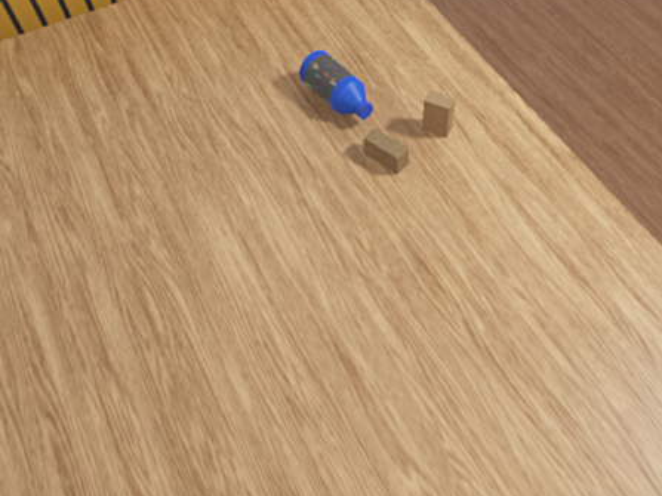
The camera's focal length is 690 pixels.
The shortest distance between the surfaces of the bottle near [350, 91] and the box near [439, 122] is 3.4 inches.
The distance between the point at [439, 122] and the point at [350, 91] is 6.2 inches.
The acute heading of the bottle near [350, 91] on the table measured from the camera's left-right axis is 52 deg.
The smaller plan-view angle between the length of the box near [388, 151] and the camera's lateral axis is 41 deg.
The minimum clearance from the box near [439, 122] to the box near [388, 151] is 2.9 inches.
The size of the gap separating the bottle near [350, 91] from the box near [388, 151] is 1.6 inches.
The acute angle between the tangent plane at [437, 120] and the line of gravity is 0 deg.
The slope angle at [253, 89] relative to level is 0 deg.
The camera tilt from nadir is 34 deg.
